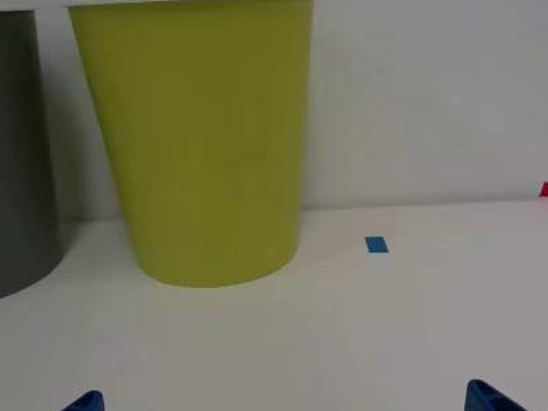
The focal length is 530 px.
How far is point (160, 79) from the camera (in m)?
0.376
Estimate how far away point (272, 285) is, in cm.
46.3
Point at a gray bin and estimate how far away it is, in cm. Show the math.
Location: (10, 202)
Opposite edges: (12, 12), (12, 292)
Span in pixels = 292 - 12 = 280 px
Real span ≈ 22.8 cm
Depth = focal length · real span / span in pixels = 530 · 22.8 / 280 = 43.2 cm
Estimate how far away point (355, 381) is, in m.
0.342
